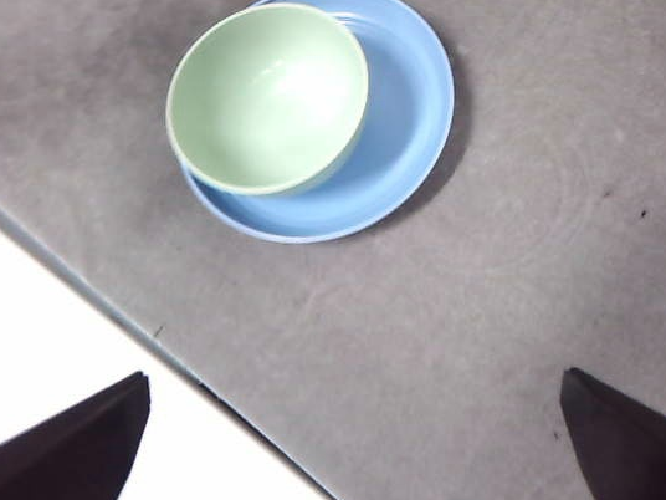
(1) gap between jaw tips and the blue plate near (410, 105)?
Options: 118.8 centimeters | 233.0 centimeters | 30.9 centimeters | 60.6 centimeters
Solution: 30.9 centimeters
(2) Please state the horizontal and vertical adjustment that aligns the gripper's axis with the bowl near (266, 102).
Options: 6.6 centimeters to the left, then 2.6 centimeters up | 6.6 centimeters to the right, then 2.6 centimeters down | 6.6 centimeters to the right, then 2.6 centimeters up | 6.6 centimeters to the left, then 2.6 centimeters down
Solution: 6.6 centimeters to the left, then 2.6 centimeters up
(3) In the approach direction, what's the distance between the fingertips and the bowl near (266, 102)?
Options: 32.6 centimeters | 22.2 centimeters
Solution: 32.6 centimeters
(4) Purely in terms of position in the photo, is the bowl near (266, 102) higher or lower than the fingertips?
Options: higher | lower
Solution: higher
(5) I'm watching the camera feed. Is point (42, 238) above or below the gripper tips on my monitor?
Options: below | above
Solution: above
